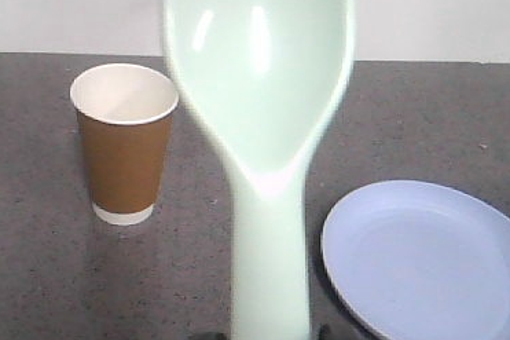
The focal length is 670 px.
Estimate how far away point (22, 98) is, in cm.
75.7
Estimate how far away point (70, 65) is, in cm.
82.2
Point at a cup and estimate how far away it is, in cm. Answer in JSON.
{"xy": [125, 102], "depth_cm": 60.7}
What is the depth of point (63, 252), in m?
0.602
